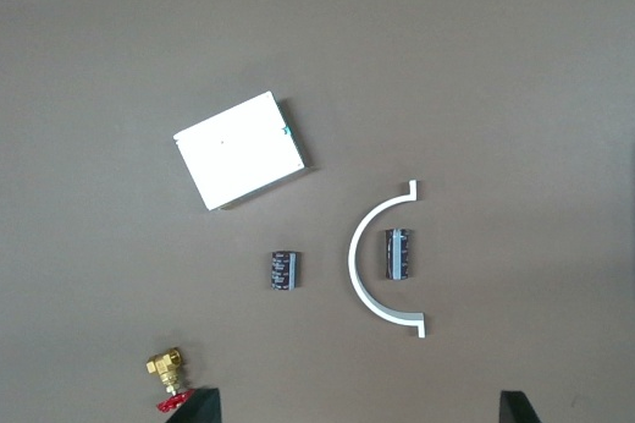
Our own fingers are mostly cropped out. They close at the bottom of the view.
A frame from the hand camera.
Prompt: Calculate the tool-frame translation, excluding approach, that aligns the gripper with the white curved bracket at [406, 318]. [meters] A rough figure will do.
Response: 0.03 m to the right, 0.08 m down

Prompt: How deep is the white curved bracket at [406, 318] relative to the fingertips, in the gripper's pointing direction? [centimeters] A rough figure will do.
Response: 44 cm

